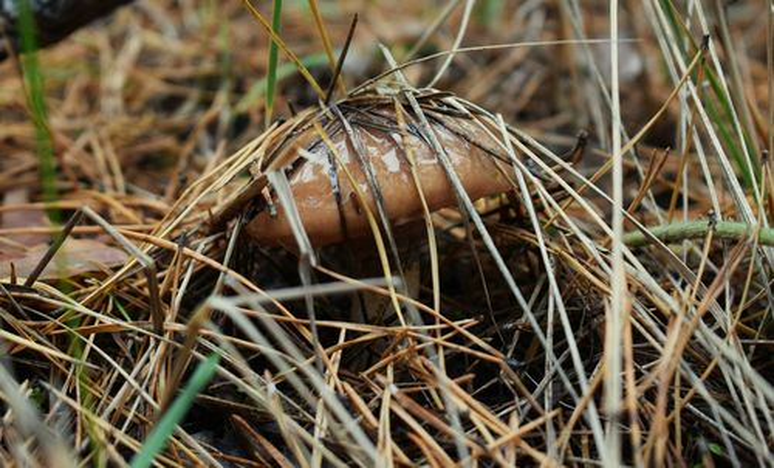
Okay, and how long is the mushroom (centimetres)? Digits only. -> 6.7
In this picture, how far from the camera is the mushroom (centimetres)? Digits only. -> 32.4
